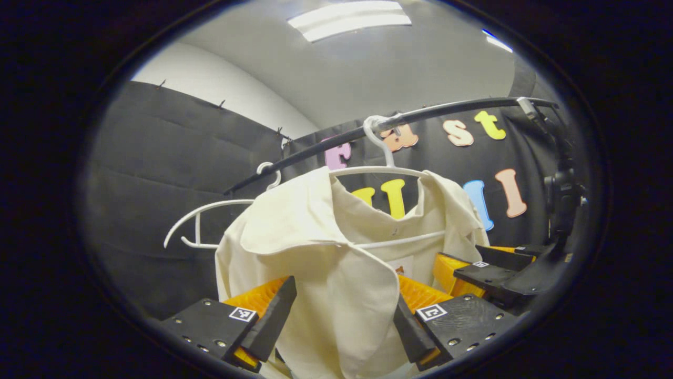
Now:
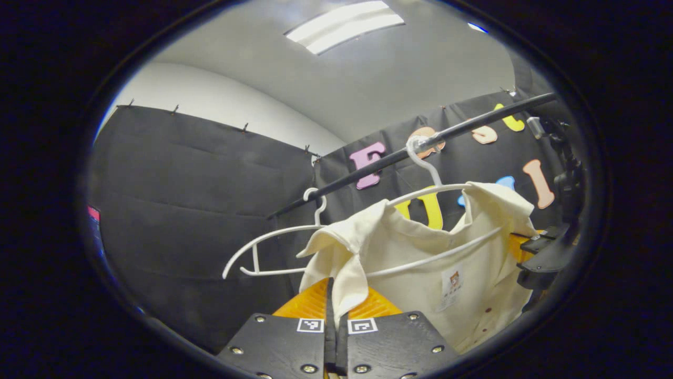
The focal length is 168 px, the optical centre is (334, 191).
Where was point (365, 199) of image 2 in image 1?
hidden
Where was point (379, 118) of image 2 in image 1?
[358, 110]
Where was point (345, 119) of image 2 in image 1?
[324, 107]
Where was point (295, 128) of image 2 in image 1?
[271, 109]
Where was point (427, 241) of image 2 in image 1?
[368, 223]
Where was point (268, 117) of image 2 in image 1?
[247, 96]
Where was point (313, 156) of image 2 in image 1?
[284, 138]
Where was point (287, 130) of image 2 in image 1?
[263, 111]
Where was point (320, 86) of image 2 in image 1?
[306, 71]
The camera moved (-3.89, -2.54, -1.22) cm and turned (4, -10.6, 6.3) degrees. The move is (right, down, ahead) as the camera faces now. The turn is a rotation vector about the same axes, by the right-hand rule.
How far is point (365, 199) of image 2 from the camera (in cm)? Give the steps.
Match in image 1: hidden, so can't triangulate
Depth by eye ≈ 106.8 cm
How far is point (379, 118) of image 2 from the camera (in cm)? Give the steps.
Match in image 1: (358, 110)
Lens distortion: too large to triangulate
Depth by eye ≈ 209.8 cm
